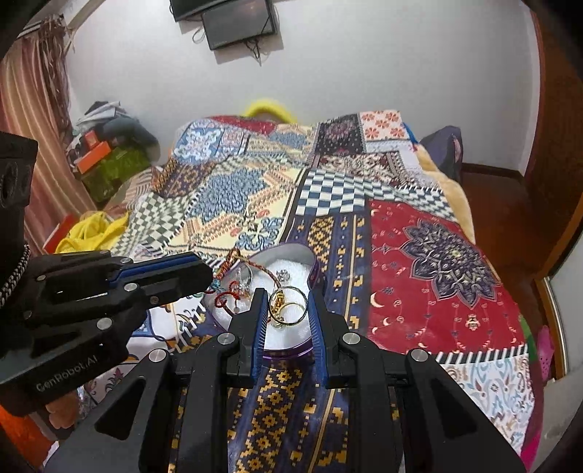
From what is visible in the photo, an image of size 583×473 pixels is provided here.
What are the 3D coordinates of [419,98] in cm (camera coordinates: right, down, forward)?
(81.3, -85.8, 96.9)

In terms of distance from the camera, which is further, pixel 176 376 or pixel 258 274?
pixel 258 274

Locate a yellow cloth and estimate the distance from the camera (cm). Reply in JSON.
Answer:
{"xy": [91, 229], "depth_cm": 52.4}

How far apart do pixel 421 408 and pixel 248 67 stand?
1.484 m

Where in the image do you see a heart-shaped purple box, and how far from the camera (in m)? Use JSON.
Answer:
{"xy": [316, 274], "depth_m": 0.172}

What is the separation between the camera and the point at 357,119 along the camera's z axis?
1.904ft

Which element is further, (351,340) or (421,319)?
(421,319)

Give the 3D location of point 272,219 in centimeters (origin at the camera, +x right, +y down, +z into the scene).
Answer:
(-1.5, -2.6, 27.2)

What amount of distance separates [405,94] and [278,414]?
4.900 ft

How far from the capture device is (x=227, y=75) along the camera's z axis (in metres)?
1.076

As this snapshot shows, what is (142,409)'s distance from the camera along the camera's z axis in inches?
1.56

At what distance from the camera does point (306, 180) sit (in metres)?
0.315

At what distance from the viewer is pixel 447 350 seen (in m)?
0.115

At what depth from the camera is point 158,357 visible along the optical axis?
63mm

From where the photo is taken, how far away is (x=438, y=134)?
98.2 centimetres

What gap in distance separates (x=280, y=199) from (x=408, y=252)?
172mm

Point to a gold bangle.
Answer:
(290, 306)

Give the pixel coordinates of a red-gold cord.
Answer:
[262, 271]

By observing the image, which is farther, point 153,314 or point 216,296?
point 153,314

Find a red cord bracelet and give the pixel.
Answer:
[233,297]

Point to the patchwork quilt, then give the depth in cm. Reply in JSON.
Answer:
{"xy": [419, 255], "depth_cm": 18.2}

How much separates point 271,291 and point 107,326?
0.131 metres

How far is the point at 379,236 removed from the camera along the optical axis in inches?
8.36
